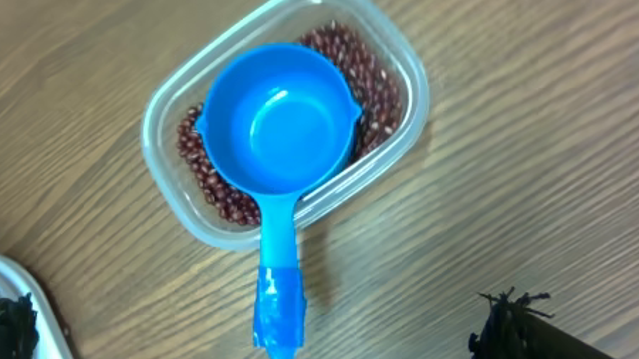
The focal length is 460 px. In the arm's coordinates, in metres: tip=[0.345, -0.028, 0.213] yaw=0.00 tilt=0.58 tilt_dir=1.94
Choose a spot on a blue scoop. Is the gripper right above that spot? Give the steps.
Blue scoop: pixel (280, 132)
Where the gripper would land: (340, 247)
Offset right in the picture: about -0.036 m
Offset up in the picture: about 0.076 m
Picture right, in the arm's axes = (cos(yaw), sin(yaw)) = (cos(0.00), sin(0.00)) = (1.000, 0.000)
Picture up, in the arm's axes = (-sin(yaw), cos(yaw)) = (0.000, 1.000)
Move = offset right * picture right + offset up * picture up = -0.036 * (1.000, 0.000) + 0.076 * (0.000, 1.000) = (-0.036, 0.076) m
Goal = tip + move = (0.345, -0.028) + (-0.036, 0.076) = (0.309, 0.048) m
Length of the move = sqrt((-0.036)^2 + 0.076^2) = 0.084 m
Lined up (within 0.02 m)? 0.084 >= 0.02, so no
